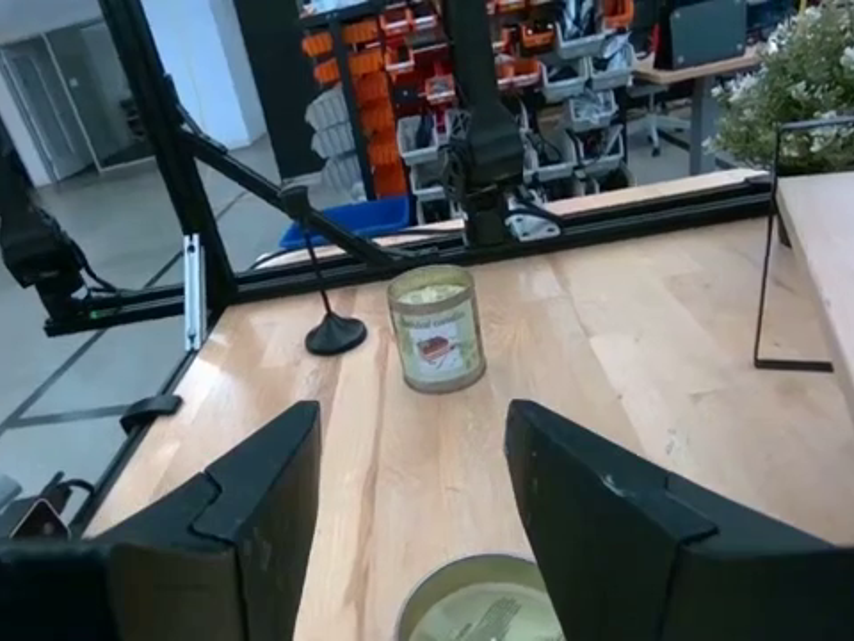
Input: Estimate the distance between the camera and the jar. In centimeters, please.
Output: 47.9 centimetres
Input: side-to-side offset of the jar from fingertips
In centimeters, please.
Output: Right by 5.8 centimetres
